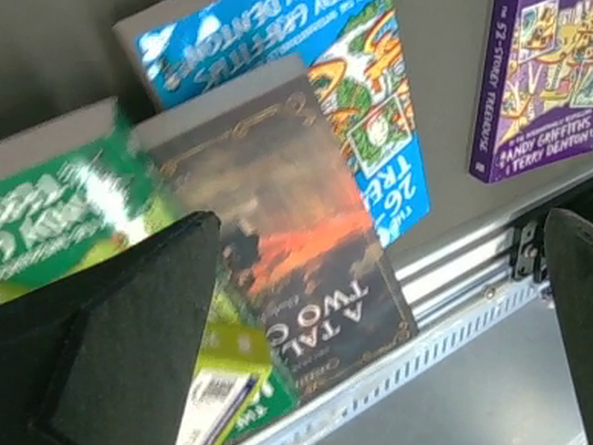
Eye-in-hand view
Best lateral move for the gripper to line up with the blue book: left.
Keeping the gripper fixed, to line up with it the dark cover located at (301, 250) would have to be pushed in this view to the right.
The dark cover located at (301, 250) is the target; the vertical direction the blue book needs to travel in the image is down.
